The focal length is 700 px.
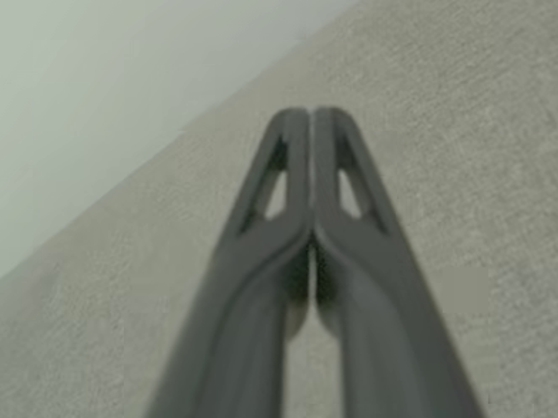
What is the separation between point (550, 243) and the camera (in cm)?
22.2

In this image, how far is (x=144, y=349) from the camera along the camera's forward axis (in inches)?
14.19

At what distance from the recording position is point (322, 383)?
0.259 metres

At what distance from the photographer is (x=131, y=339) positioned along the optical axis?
0.378 metres

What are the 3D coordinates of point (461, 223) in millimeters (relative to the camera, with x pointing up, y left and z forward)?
(-5, -66, 253)

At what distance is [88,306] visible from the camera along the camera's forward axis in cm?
44.8

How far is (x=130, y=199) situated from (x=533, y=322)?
356mm

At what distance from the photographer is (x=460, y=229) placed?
0.827 feet

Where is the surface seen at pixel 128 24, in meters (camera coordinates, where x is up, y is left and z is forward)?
(0.186, 0.152, 0.683)

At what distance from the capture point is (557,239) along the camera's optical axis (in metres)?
0.221

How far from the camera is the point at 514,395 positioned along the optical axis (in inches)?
8.12

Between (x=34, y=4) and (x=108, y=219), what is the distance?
0.287 meters

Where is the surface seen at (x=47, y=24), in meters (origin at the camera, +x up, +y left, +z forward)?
(0.187, 0.235, 0.690)

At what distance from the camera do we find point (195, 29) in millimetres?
682
